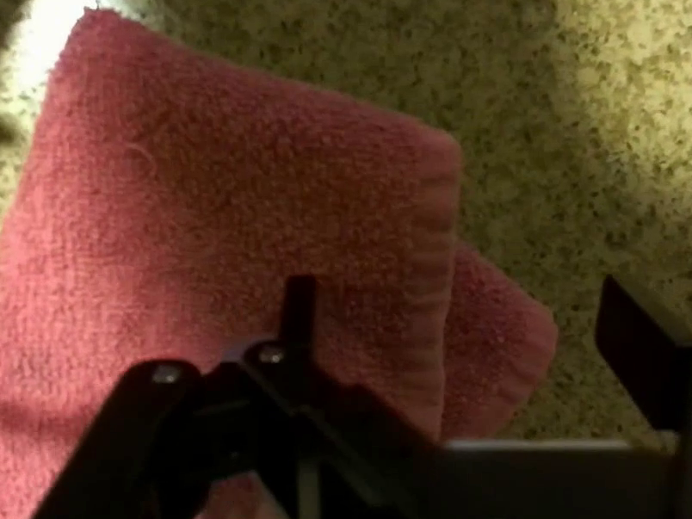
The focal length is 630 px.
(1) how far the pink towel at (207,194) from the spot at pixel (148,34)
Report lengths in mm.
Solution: 43
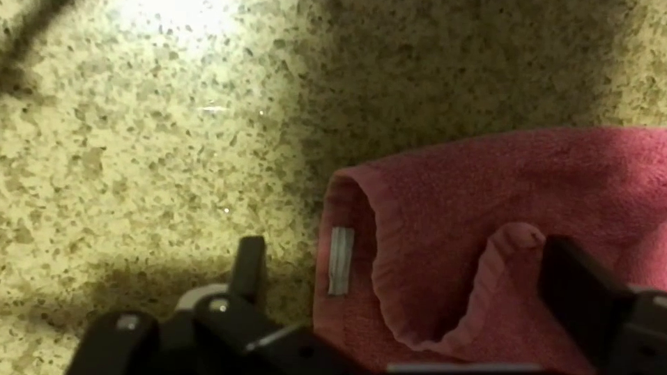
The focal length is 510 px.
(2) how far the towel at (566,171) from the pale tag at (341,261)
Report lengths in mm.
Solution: 108
